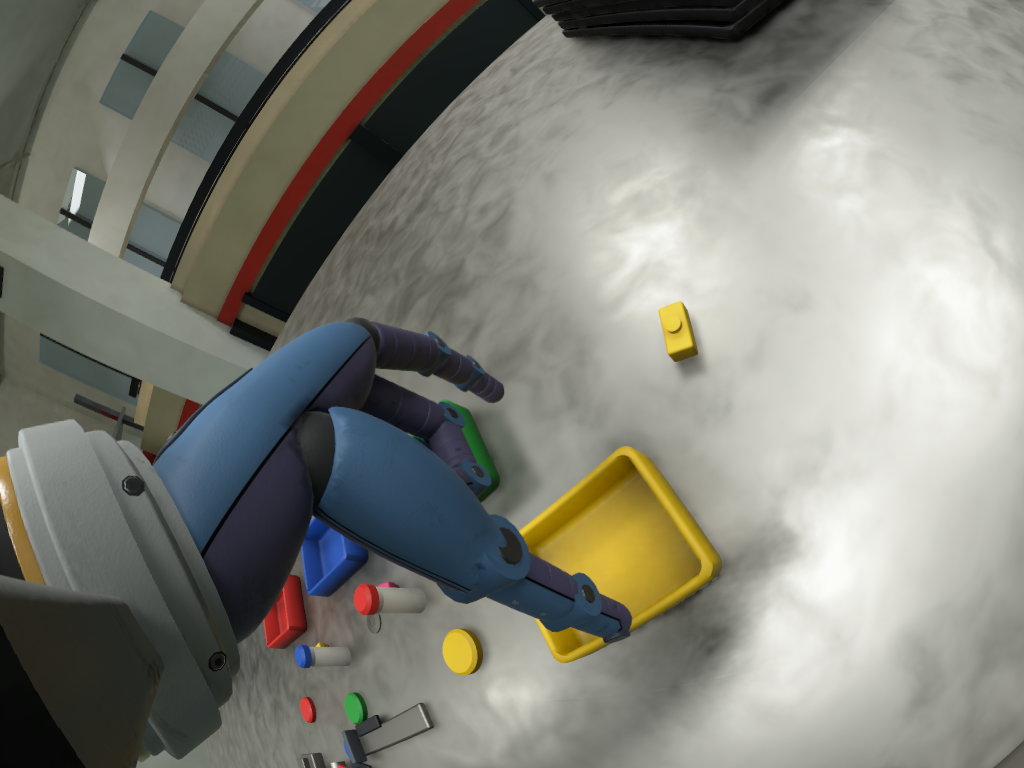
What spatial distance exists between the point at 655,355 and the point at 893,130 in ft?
1.024

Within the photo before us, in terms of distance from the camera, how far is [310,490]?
0.242ft

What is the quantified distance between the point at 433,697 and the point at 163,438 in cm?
365.9

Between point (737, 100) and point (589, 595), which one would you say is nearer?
point (589, 595)

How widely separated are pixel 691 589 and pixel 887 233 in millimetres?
276

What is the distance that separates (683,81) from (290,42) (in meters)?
4.494

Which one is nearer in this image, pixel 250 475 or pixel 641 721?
pixel 250 475

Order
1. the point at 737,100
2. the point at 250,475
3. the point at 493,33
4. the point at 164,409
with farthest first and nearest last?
the point at 164,409, the point at 493,33, the point at 737,100, the point at 250,475

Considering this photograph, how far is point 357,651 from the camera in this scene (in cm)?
39.4

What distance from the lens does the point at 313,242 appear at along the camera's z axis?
216.4cm

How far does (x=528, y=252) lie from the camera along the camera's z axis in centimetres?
43.7

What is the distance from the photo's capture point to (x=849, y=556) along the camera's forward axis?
0.511 ft

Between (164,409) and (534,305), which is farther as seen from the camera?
(164,409)

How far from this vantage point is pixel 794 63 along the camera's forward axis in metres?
0.265

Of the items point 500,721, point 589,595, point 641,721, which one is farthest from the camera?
point 500,721

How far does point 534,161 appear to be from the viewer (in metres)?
0.506

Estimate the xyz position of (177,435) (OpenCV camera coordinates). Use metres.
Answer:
(-0.069, 0.011, 0.063)

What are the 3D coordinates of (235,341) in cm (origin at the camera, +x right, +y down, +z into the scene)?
(-182.0, -28.0, 222.2)

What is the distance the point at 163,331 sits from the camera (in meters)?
1.745

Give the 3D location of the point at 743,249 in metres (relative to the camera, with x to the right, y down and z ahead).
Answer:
(0.179, -0.104, 0.265)

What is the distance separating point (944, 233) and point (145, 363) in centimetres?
304.7

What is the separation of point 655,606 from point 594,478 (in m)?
0.091

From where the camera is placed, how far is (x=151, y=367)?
1813 mm
